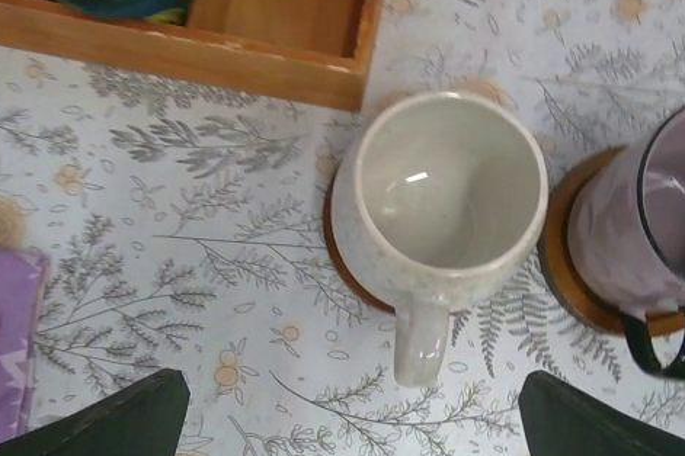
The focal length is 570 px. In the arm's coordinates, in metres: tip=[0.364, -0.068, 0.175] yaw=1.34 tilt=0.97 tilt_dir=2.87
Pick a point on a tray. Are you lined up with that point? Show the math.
Tray: at (279, 25)
Where the gripper would land, going straight down: (340, 374)
Error right in the image ≈ -0.036 m
Error up in the image ≈ 0.198 m
Image right, in the arm's axes = (cos(yaw), sin(yaw)) = (cos(1.34), sin(1.34)) = (0.229, 0.973)
Image up, in the arm's axes = (-sin(yaw), cos(yaw)) = (-0.973, 0.229)
Move = error right × image right + error up × image up = -0.036 × (0.229, 0.973) + 0.198 × (-0.973, 0.229) = (-0.201, 0.010) m
Target = tip + move = (0.364, -0.068) + (-0.201, 0.010) = (0.163, -0.058) m
Distance to move = √((-0.201)² + 0.010²) = 0.201 m
Lined up (within 0.02 m)? 0.201 ≥ 0.02, so no
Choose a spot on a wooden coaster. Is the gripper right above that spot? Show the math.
Wooden coaster: at (560, 275)
Where the gripper would land, going straight down: (340, 374)
Error right in the image ≈ 0.120 m
Error up in the image ≈ 0.054 m
Image right, in the arm's axes = (cos(yaw), sin(yaw)) = (cos(1.34), sin(1.34)) = (0.229, 0.973)
Image up, in the arm's axes = (-sin(yaw), cos(yaw)) = (-0.973, 0.229)
Move = error right × image right + error up × image up = 0.120 × (0.229, 0.973) + 0.054 × (-0.973, 0.229) = (-0.025, 0.129) m
Target = tip + move = (0.364, -0.068) + (-0.025, 0.129) = (0.339, 0.061) m
Distance to move = √((-0.025)² + 0.129²) = 0.131 m
Lined up (within 0.02 m)? 0.131 ≥ 0.02, so no
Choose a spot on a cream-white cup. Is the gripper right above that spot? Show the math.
Cream-white cup: at (438, 209)
Where the gripper would land, going straight down: (340, 374)
Error right in the image ≈ 0.052 m
Error up in the image ≈ 0.088 m
Image right, in the arm's axes = (cos(yaw), sin(yaw)) = (cos(1.34), sin(1.34)) = (0.229, 0.973)
Image up, in the arm's axes = (-sin(yaw), cos(yaw)) = (-0.973, 0.229)
Move = error right × image right + error up × image up = 0.052 × (0.229, 0.973) + 0.088 × (-0.973, 0.229) = (-0.074, 0.071) m
Target = tip + move = (0.364, -0.068) + (-0.074, 0.071) = (0.290, 0.003) m
Distance to move = √((-0.074)² + 0.071²) = 0.103 m
Lined up (within 0.02 m)? 0.103 ≥ 0.02, so no
